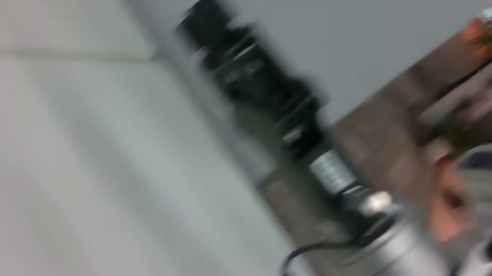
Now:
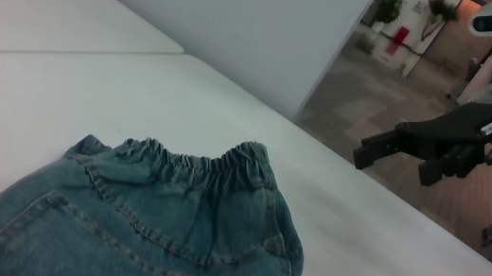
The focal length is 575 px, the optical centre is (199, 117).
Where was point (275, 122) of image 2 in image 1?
[246, 181]
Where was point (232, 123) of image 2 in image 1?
[187, 188]
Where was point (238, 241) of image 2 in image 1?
out of view
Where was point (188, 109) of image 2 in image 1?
[131, 162]
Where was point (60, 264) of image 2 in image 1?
out of view
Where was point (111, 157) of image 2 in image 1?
out of view
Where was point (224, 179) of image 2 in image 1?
out of view
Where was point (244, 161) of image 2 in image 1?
out of view
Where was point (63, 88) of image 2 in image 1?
out of view
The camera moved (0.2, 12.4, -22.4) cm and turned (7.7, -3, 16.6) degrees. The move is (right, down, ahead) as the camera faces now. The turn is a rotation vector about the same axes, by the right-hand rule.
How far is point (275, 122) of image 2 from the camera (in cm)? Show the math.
Match in image 1: (246, 181)
Lens distortion: small
Without the rotation = (246, 181) rotated by (-7.7, 3, -16.6) degrees = (306, 239)
Shift in y = 239 - 122 = 117 px
Pixels from centre = 239 - 117 = 122 px
Depth = (focal length × move down - pixels from centre × move ahead) / shift = (575 × 12.4 - 122 × (-22.4)) / 117 = (7130 - (-2732.8)) / 117 = 9862.8 / 117 = 84.3 cm
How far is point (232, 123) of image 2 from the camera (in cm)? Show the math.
Match in image 1: (187, 188)
Lens distortion: small
Without the rotation = (187, 188) rotated by (-7.7, 3, -16.6) degrees = (250, 263)
Shift in y = 263 - 123 = 140 px
Pixels from centre = 263 - 117 = 146 px
Depth = (focal length × move down - pixels from centre × move ahead) / shift = (575 × 12.4 - 146 × (-22.4)) / 140 = (7130 - (-3270.4)) / 140 = 10400.4 / 140 = 74.3 cm
